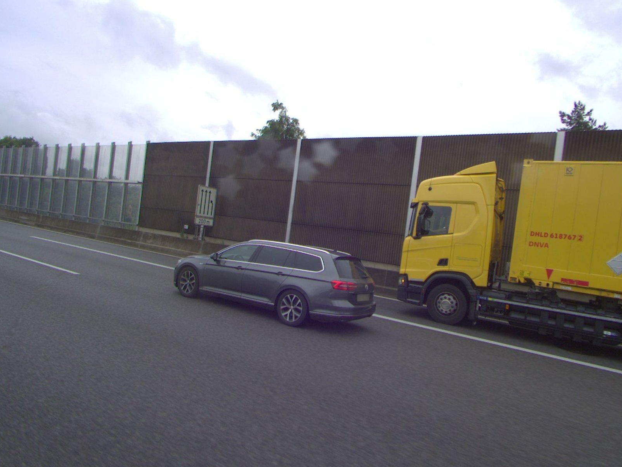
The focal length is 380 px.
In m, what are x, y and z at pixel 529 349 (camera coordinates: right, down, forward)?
(4.47, 2.29, 7.67)

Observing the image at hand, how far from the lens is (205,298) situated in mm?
8609

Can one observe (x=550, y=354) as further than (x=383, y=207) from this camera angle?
No

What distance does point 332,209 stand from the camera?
1770 centimetres

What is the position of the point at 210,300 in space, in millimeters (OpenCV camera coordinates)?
(-2165, 1402, 8342)

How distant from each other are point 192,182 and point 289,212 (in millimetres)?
7267

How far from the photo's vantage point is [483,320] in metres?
8.94

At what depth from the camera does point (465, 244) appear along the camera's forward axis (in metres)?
9.31

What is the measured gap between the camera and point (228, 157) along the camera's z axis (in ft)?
69.9

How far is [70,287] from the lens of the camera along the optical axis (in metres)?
7.79

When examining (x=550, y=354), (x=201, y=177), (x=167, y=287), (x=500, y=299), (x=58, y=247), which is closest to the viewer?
(x=550, y=354)

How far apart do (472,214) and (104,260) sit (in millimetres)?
11637

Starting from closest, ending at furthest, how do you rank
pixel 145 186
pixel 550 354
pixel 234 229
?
pixel 550 354 → pixel 234 229 → pixel 145 186

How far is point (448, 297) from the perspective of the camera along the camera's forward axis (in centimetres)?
941

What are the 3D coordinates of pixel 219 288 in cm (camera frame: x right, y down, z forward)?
(-188, 110, 792)

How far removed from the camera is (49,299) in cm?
647

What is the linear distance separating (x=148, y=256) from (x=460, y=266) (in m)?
13.3

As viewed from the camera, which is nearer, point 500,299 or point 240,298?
point 240,298

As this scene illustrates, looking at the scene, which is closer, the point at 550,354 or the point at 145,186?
the point at 550,354

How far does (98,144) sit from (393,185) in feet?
75.9

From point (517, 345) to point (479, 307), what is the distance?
4.26 feet

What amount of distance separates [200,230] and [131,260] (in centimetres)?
770

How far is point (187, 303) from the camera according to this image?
765 centimetres
